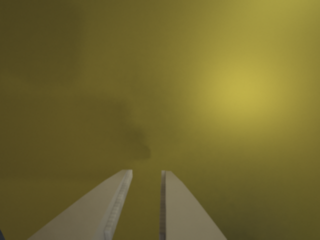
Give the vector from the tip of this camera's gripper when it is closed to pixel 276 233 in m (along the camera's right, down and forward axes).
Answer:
(0.112, 0.069, 0.040)

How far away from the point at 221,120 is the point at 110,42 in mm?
84

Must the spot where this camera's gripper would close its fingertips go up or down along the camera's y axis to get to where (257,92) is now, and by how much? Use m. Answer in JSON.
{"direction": "up", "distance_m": 0.050}

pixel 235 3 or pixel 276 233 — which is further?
pixel 276 233

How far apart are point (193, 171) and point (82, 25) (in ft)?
0.39

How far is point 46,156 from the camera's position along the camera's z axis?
0.11 meters

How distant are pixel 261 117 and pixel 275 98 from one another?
0.01 m

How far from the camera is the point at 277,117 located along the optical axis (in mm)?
93

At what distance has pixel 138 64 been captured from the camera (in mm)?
85

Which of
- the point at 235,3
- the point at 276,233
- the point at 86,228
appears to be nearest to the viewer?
the point at 86,228

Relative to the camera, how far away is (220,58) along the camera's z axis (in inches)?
3.26

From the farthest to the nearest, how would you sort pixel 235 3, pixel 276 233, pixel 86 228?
1. pixel 276 233
2. pixel 235 3
3. pixel 86 228

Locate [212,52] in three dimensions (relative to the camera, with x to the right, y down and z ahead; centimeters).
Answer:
(3.1, -4.0, 8.2)

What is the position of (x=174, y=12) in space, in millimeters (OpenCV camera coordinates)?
(8, -59, 76)

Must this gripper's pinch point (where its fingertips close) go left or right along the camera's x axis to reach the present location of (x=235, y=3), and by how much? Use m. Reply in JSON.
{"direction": "right", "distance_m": 0.048}

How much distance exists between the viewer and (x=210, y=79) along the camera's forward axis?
8.6 centimetres

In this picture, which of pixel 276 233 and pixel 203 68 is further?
pixel 276 233

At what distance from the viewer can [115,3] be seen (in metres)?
0.08

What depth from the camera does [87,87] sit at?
3.53 inches

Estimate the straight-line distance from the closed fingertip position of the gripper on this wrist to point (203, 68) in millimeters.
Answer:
72

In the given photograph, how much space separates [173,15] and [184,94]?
0.143ft

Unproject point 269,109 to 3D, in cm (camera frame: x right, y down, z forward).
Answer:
(7.1, -0.7, 9.1)

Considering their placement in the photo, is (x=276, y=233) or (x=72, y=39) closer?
(x=72, y=39)

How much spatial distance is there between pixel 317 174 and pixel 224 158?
0.07m

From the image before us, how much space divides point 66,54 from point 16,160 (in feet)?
0.30

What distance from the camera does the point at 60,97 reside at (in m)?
0.09

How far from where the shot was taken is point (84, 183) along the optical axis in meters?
0.11
